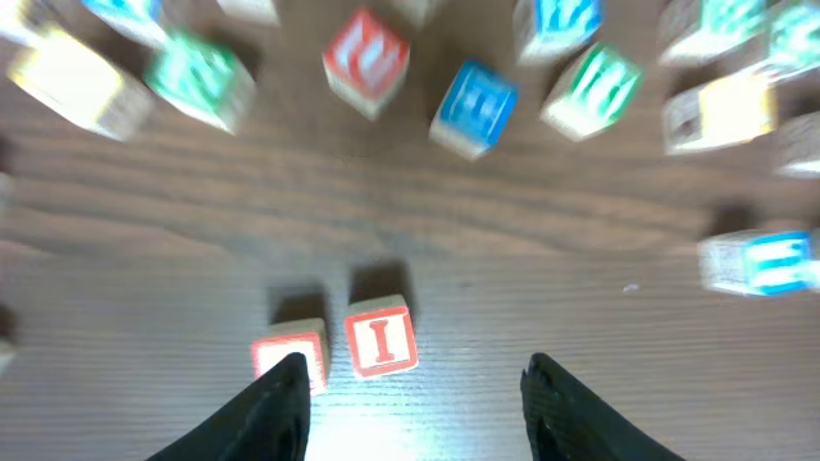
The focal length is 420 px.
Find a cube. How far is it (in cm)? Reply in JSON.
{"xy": [377, 322], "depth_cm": 19.5}
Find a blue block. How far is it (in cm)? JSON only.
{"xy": [482, 97], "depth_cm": 19.7}
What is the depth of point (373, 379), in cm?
22.6
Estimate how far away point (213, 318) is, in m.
0.22
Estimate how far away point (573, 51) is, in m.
0.23
